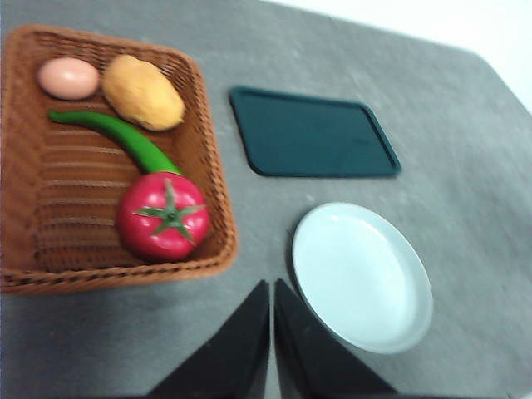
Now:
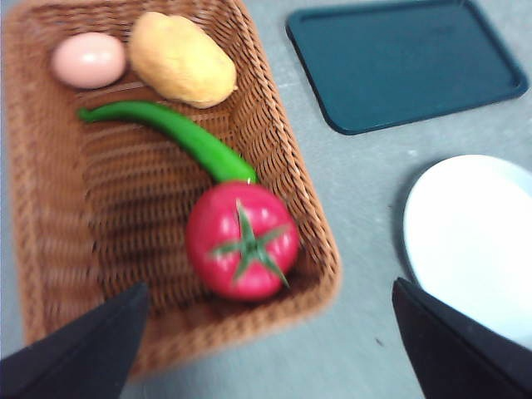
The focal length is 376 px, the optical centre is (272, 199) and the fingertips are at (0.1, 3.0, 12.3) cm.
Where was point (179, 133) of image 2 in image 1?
[128, 139]
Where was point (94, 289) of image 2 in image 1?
[29, 243]
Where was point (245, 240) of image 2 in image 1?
[167, 210]
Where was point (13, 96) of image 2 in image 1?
[5, 83]
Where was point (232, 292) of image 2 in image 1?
[149, 244]
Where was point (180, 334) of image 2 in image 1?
[100, 270]
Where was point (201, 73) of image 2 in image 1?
[157, 102]
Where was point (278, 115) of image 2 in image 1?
[210, 141]
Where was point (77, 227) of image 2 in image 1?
[27, 191]
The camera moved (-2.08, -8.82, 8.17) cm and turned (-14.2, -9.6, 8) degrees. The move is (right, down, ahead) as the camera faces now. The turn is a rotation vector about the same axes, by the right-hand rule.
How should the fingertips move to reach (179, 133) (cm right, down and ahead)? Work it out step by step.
Same point in image 1: (128, 139)
Lens distortion: small
Corrected for the turn = (128, 139) rotated by (14.2, 9.6, -8) degrees = (176, 61)
Parallax in y = 61 - 133 = -72 px
Pixels from centre = 61 - 199 = -138 px
Depth = (focal length × move down - pixels from centre × move ahead) / parallax = (376 × (-8.82) - (-138) × 8.17) / (-72) = (-3316.32 - (-1127.46)) / (-72) = -2188.86 / (-72) = 30.4 cm
Right of the camera = (x - centre x) × depth / focal length = (179 - 272) × 30.4 / 376 = -7.5 cm
Down from the camera = (y - centre y) × depth / focal length = (133 - 199) × 30.4 / 376 = -5.3 cm
From the fingertips = (right, down, depth) - fingertips = (-7.5, -5.3, 30.4) - (0.1, 3.0, 12.3) = (-7.6, -8.3, 18.1) cm
Between the fingers? no
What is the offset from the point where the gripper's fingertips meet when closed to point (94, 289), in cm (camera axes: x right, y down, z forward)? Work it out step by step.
Same point in image 1: (29, 243)
Lens distortion: small
Corrected for the turn = (29, 243) rotated by (14.2, 9.6, -8) degrees = (113, 176)
Parallax in y = 176 - 289 = -113 px
Pixels from centre = 176 - 199 = -23 px
Depth = (focal length × move down - pixels from centre × move ahead) / parallax = (376 × (-8.82) - (-23) × 8.17) / (-113) = (-3316.32 - (-187.91)) / (-113) = -3128.41 / (-113) = 27.7 cm
Right of the camera = (x - centre x) × depth / focal length = (94 - 272) × 27.7 / 376 = -13.1 cm
Down from the camera = (y - centre y) × depth / focal length = (289 - 199) × 27.7 / 376 = 6.6 cm
From the fingertips = (right, down, depth) - fingertips = (-13.1, 6.6, 27.7) - (0.1, 3.0, 12.3) = (-13.2, 3.6, 15.4) cm
Between the fingers? no
